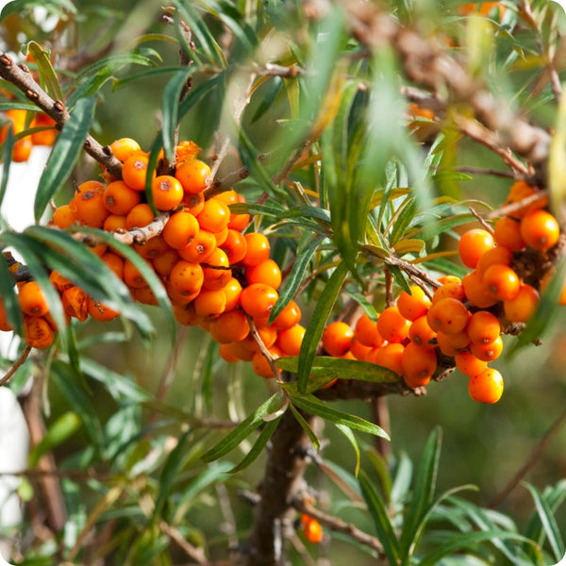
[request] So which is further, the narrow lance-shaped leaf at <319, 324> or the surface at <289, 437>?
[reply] surface at <289, 437>
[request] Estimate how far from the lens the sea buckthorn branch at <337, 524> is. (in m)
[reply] 0.284
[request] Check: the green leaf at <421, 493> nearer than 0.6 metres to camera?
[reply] Yes
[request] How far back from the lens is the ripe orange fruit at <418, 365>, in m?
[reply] 0.224
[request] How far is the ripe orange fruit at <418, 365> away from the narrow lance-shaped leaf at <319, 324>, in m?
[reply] 0.023
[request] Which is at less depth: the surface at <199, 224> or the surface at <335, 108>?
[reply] surface at <335, 108>
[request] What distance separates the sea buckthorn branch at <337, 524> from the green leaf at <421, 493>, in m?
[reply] 0.024
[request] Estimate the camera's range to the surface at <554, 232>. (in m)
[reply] 0.189
